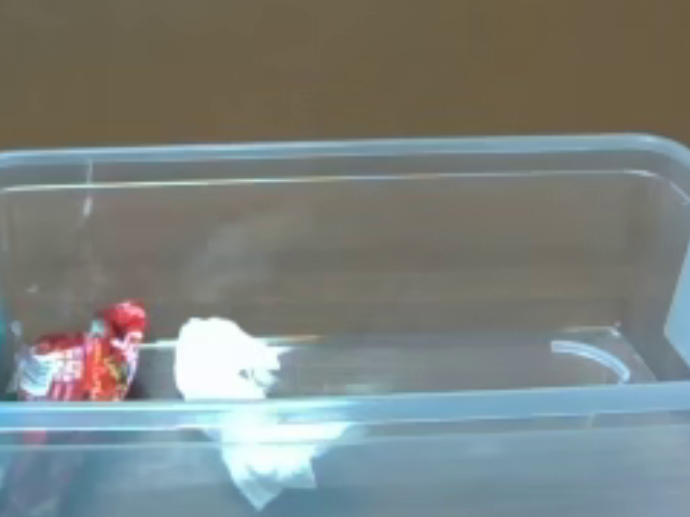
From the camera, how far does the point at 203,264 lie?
431 mm

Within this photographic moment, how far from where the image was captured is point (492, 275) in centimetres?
44.9

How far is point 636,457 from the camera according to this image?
0.925ft

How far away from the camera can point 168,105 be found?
59.8 centimetres

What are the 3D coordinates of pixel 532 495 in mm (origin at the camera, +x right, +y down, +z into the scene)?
(54, 69, 285)

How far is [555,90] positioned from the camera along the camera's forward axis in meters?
0.627

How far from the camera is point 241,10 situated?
0.572 m

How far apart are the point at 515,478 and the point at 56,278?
23.7 centimetres

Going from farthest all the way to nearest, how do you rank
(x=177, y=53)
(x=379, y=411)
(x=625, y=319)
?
(x=177, y=53), (x=625, y=319), (x=379, y=411)

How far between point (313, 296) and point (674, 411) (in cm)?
20.6

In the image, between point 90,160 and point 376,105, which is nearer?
point 90,160

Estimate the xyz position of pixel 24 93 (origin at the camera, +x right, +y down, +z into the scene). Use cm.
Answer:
(-20.7, -10.6, 58.0)

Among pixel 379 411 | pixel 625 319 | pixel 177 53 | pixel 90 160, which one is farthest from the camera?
pixel 177 53

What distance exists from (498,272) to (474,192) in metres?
0.044

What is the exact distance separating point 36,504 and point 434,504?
0.381ft

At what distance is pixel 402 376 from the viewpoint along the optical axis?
0.430 m

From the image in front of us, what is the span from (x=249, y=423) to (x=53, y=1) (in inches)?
15.45

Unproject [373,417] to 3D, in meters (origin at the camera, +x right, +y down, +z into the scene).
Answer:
(0.007, 0.043, 0.259)

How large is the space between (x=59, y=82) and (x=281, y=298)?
0.798 feet

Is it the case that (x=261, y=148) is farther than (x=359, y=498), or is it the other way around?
(x=261, y=148)

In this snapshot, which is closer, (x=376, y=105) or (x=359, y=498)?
(x=359, y=498)

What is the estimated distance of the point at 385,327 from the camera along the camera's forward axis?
0.456 m

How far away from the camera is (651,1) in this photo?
1.983ft
